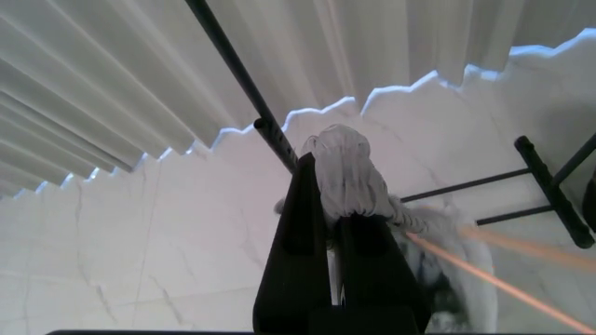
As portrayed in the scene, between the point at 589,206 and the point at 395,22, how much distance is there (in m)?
0.870

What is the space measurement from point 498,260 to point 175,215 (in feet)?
4.417

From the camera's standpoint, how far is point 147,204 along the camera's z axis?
1.561 meters

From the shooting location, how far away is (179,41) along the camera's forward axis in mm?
1125

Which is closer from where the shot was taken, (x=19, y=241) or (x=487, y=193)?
(x=487, y=193)

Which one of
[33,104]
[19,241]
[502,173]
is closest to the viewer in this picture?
[502,173]

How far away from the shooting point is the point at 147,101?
134.9 cm

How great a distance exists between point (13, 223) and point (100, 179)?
0.625 m

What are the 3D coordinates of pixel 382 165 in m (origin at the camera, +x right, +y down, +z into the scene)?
(0.355, -0.013, 1.255)

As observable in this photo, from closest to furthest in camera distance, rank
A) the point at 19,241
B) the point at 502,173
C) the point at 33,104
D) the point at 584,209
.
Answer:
1. the point at 584,209
2. the point at 502,173
3. the point at 33,104
4. the point at 19,241

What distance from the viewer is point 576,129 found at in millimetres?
1086

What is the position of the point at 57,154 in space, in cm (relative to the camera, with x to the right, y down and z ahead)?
(-128.9, -7.8, 160.0)

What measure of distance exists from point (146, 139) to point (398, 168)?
4.098 feet

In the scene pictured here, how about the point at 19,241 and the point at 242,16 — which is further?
the point at 19,241

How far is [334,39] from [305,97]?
1.129 ft

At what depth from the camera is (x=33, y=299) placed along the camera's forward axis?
4.824 feet

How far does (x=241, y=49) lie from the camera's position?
45.54 inches

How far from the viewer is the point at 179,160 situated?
1.638 meters

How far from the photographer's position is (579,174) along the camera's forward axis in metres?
1.005

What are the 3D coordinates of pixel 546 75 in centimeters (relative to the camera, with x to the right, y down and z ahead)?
(101.5, -37.8, 121.9)

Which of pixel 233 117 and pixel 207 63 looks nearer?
pixel 207 63

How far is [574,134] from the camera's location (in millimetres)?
1080

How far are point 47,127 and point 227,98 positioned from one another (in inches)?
33.85
